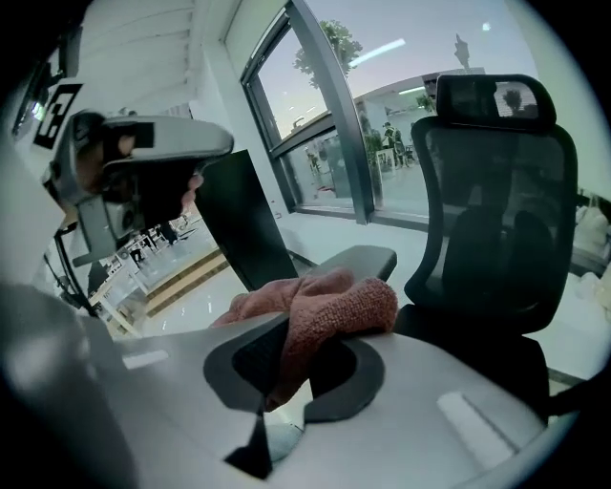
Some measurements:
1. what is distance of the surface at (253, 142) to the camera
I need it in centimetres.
around 122.6 cm
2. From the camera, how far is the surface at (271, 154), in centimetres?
around 133.4 cm
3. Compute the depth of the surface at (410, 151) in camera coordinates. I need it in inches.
around 21.8 in
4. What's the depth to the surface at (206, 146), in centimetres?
around 8.0 cm
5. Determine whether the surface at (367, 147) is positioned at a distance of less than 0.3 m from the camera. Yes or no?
no
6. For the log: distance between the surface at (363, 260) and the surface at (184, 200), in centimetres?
around 20.4 cm
